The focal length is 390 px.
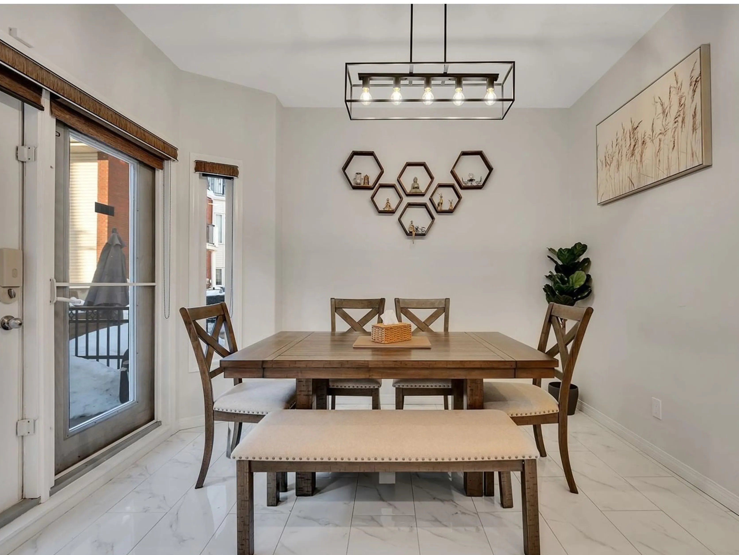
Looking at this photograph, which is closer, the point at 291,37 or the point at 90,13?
the point at 90,13

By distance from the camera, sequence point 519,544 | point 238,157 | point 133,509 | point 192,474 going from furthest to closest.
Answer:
1. point 238,157
2. point 192,474
3. point 133,509
4. point 519,544

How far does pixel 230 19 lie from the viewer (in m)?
2.43

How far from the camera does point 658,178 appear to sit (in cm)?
226

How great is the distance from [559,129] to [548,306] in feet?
6.69

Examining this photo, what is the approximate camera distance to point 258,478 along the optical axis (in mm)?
2180

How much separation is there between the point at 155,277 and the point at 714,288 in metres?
3.32

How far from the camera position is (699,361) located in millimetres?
1949

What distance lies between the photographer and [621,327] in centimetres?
266

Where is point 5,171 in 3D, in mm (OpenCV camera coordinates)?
(-1539, -446, 1751)

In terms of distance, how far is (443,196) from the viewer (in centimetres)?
352

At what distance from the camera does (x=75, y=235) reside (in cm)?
215

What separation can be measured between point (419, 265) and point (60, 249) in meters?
2.51

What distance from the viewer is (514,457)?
1.40m

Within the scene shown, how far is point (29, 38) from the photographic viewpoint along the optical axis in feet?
5.72

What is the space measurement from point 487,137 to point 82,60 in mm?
2898

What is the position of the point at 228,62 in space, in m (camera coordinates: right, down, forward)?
(-1.00, -1.53, 2.89)

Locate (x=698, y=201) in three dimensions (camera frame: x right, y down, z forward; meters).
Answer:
(1.72, -0.39, 1.98)

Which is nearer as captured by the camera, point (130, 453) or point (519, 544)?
point (519, 544)

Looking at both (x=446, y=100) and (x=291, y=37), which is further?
(x=291, y=37)

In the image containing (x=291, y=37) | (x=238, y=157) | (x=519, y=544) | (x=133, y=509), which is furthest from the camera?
(x=238, y=157)

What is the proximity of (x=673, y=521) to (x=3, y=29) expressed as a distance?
136 inches

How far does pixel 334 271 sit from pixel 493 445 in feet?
7.78
